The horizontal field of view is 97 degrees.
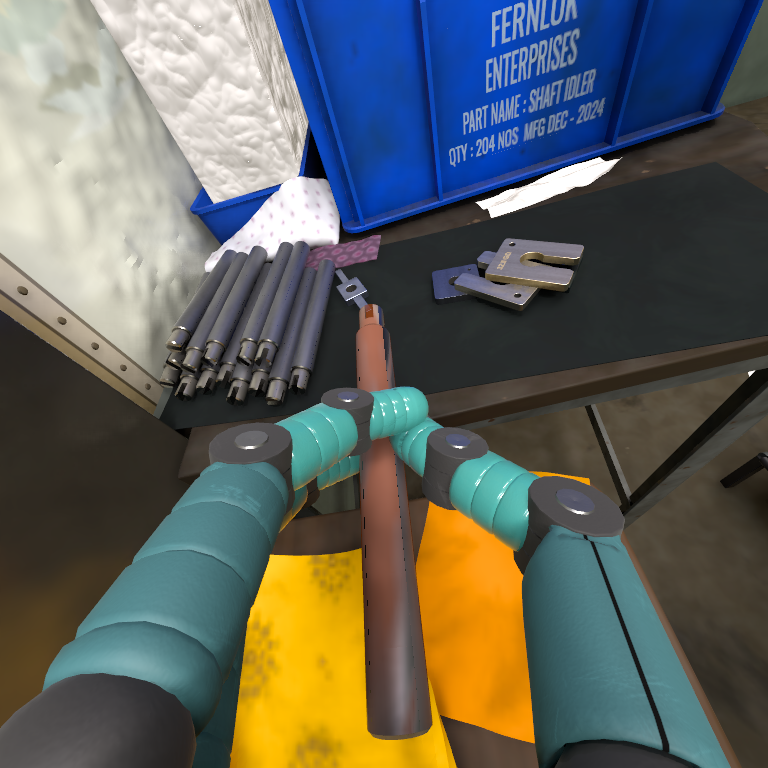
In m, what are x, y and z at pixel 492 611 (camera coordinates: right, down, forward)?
(0.056, 0.117, 0.173)

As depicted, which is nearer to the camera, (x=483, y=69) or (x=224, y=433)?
(x=224, y=433)

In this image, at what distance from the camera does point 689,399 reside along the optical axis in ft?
2.54

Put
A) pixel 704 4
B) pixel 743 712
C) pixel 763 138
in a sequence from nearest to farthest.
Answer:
pixel 704 4
pixel 763 138
pixel 743 712

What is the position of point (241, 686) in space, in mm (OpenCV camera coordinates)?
(-74, 157, 176)

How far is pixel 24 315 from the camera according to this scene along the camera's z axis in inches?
7.57

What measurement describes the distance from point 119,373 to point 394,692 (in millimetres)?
266

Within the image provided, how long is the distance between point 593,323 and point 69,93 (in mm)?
414

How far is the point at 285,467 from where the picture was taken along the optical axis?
0.247 feet

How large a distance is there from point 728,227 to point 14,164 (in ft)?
1.57

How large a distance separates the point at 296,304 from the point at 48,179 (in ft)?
0.57

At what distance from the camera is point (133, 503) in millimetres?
207

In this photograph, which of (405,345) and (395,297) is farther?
(395,297)

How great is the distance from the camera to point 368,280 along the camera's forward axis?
31.3 centimetres

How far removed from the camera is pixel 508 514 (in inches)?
3.23

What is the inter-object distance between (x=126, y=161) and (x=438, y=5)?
28.1cm

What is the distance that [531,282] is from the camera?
0.24m

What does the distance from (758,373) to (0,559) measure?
0.50m

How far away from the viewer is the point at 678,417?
756 millimetres

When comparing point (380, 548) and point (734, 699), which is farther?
point (734, 699)

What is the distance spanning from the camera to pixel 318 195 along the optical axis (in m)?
0.36

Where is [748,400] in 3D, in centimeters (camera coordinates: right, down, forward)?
(29.0, 1.3, 26.9)

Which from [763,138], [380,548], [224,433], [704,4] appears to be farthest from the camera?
[763,138]
